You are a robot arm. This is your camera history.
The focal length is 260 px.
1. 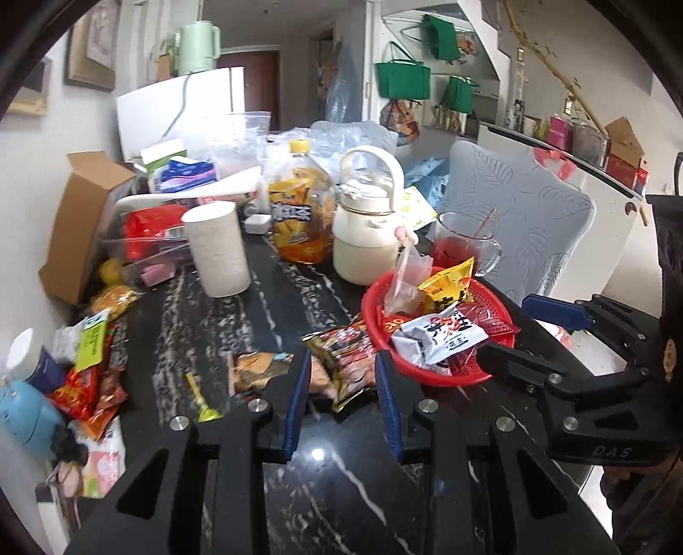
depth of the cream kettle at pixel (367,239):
13.0 in
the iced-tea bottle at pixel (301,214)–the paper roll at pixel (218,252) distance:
5.2 in
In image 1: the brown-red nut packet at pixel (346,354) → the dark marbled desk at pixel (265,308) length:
6.3 in
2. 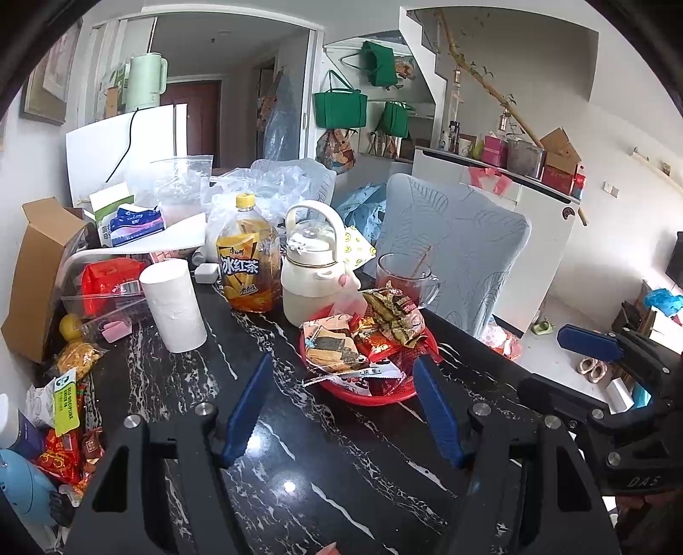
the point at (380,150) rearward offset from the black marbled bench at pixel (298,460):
80.4 in
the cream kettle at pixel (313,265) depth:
13.7 in
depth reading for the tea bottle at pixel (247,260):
15.0 in
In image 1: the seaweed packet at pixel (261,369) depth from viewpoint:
8.9 in
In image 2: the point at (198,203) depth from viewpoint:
23.6 in
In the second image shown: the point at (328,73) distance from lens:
61.1 in
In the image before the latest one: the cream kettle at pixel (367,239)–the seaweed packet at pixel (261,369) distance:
8.0 in
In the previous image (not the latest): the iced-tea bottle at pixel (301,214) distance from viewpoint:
14.7 in
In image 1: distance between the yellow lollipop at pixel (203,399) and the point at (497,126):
75.1 in
